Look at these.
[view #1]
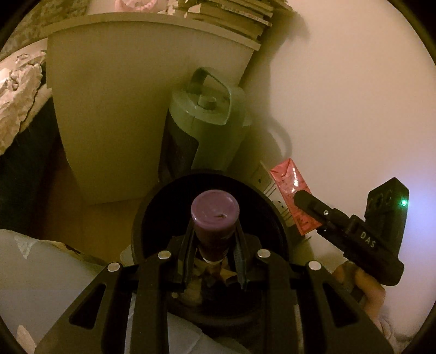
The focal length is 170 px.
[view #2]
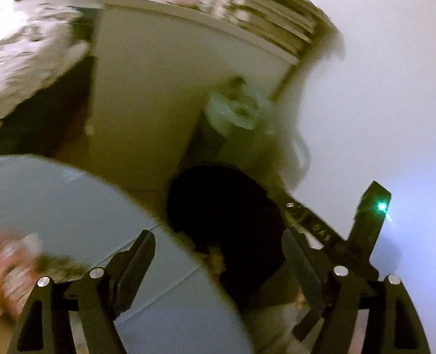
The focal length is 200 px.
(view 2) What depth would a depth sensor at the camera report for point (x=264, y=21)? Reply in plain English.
Point (x=264, y=21) is at a depth of 43.0 centimetres.

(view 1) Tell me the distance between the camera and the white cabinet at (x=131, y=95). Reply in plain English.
From where the picture was taken, the white cabinet at (x=131, y=95) is about 35.7 centimetres away.

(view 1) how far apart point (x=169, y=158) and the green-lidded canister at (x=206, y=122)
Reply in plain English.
The vector from point (x=169, y=158) to the green-lidded canister at (x=206, y=122) has a length of 18.7 centimetres.

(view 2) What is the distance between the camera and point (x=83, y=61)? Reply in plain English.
The distance between the camera and point (x=83, y=61) comes out to 79.1 centimetres.

